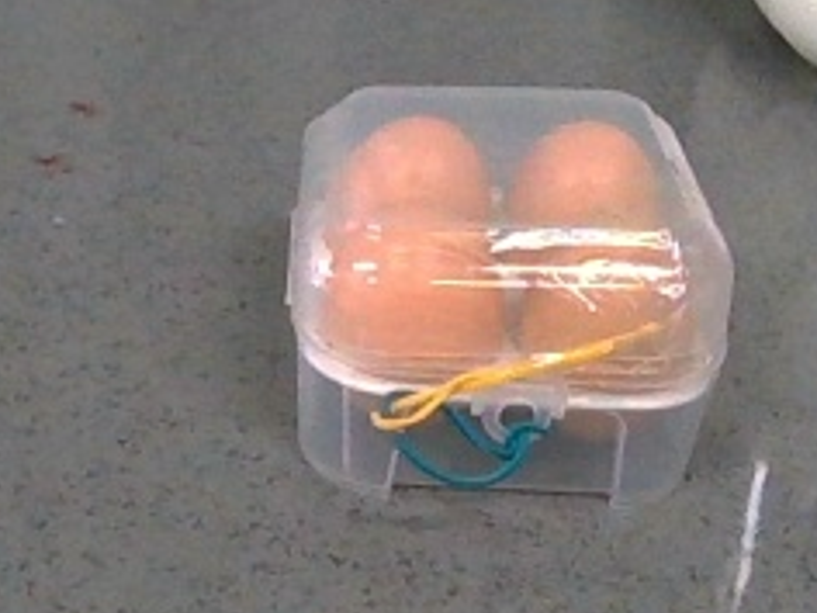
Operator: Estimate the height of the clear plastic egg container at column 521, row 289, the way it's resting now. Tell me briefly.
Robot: It's 66 mm tall.
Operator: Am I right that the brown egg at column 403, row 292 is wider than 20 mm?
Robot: yes
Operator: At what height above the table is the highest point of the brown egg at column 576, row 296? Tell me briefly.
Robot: Its top is 64 mm up.
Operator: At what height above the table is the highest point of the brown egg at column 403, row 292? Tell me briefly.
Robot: Its top is 60 mm up.
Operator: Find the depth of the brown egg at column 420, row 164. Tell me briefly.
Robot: Somewhere near 349 mm.
